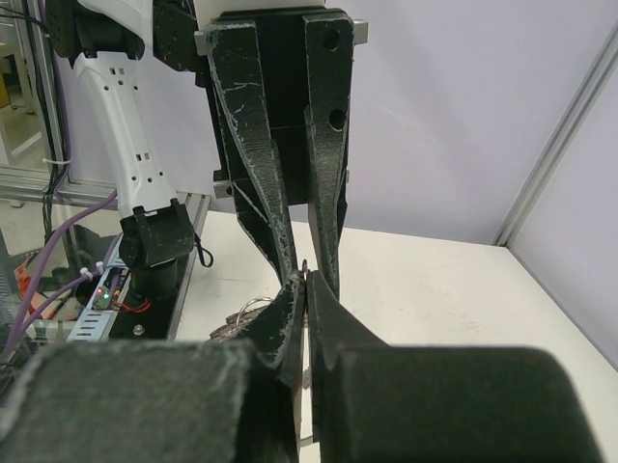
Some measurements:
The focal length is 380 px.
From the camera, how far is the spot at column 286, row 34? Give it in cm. 15.8
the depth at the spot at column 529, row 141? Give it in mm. 818
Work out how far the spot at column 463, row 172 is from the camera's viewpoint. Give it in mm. 846
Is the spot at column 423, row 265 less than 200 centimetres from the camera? Yes.
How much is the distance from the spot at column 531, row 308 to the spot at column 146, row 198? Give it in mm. 699
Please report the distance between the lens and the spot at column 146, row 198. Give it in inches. 18.1
